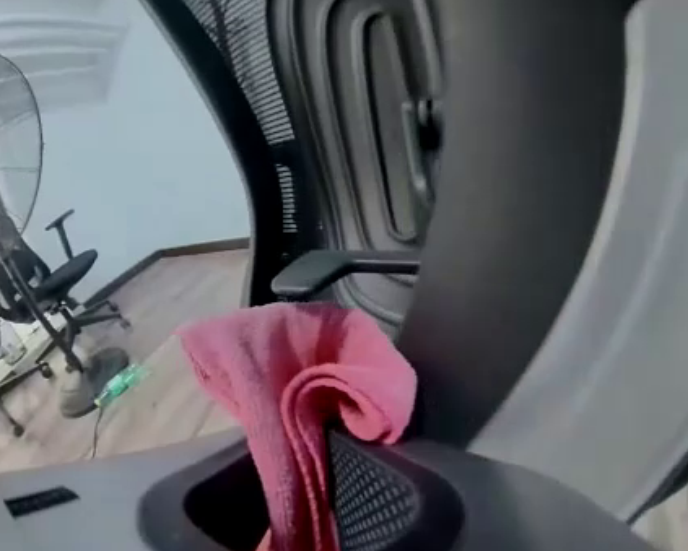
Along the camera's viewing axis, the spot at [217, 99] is 0.125 m out.
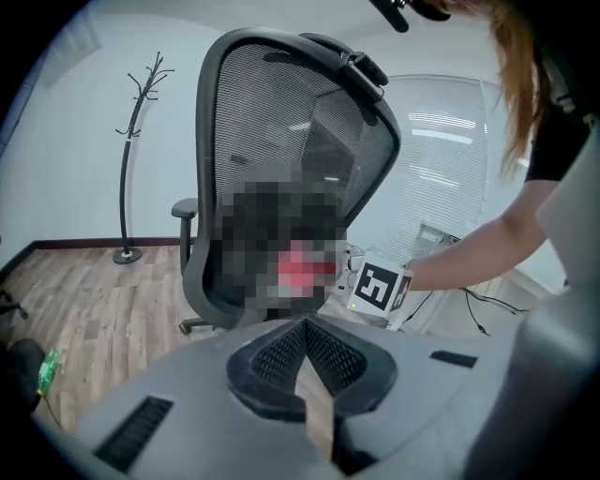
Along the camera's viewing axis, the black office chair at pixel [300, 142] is 0.250 m out.
